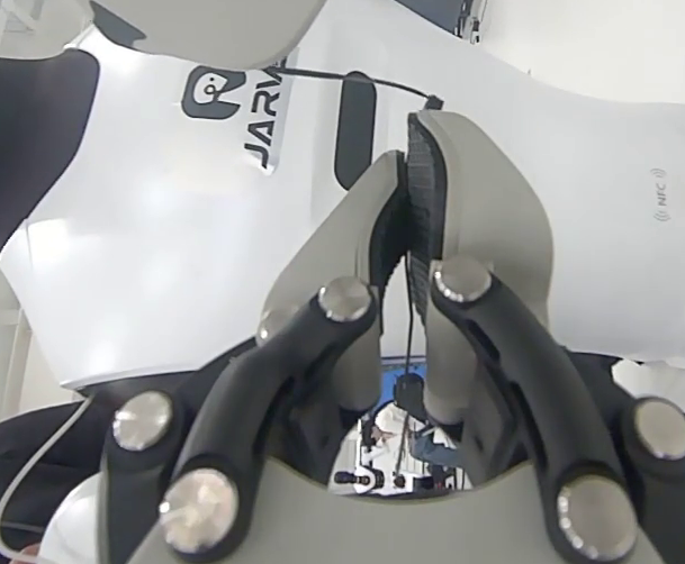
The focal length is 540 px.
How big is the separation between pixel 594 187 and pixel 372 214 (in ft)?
0.990

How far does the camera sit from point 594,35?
208.1 centimetres

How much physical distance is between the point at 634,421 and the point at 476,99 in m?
0.293

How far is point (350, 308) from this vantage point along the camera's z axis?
8.7cm

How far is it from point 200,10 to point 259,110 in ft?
0.584

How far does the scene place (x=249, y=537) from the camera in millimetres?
66

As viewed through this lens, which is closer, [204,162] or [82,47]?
[204,162]

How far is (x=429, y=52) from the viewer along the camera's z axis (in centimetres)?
31.8

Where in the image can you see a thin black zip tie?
[377,82]

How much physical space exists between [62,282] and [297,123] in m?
0.161

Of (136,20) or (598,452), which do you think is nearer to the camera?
(598,452)

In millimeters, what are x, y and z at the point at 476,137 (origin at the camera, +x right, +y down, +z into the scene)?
(29, -29, 105)

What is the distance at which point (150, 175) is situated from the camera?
0.910 feet

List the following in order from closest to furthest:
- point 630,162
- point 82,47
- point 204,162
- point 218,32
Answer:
point 218,32 < point 204,162 < point 82,47 < point 630,162

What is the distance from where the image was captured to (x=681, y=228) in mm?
357

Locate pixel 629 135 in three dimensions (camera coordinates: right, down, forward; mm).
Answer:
(214, -103, 362)

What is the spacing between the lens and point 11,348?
490.8 centimetres

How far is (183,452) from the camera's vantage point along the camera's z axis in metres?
0.073
